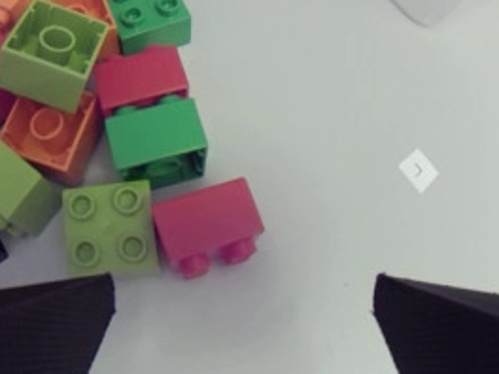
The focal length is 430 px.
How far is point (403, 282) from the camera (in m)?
0.09
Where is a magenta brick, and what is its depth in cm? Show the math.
Pixel: (142, 76)
Opposite edges: (95, 89), (181, 68)
Span in pixels = √((181 − 95)² + (89 − 68)²) = 89 px
True span ≈ 3.1 cm
Distance = focal length × true span ÷ span in pixels = 430 × 3.1 ÷ 89 = 15.0 cm
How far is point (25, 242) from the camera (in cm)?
15.0
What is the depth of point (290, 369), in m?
0.15
